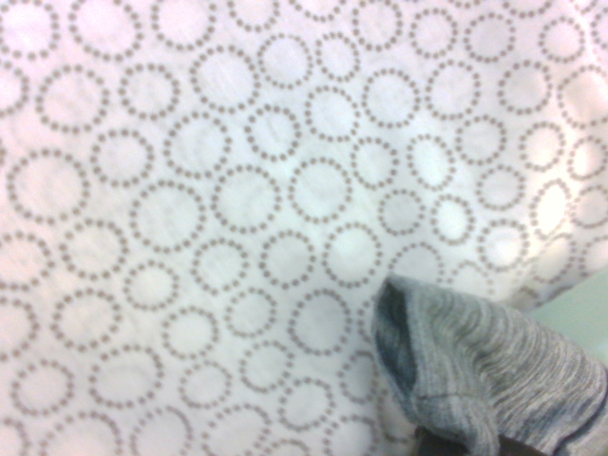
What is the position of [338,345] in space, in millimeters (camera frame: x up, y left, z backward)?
(-74, -20, -348)

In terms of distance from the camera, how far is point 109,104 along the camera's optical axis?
1.029 ft

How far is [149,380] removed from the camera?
0.327m

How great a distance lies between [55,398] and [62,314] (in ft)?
0.152

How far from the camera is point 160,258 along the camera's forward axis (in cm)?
32.4

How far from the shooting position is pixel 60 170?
0.311m

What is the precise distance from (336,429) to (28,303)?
19.1 cm

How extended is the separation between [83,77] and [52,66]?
16 mm

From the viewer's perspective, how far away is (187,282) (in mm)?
328

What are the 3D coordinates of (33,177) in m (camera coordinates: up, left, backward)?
(0.024, 0.144, -0.309)

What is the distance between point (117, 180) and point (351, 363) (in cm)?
17.3

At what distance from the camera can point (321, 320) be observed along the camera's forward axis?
0.345 meters

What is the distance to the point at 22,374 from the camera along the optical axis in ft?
1.031

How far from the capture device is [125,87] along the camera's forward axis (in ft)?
1.032
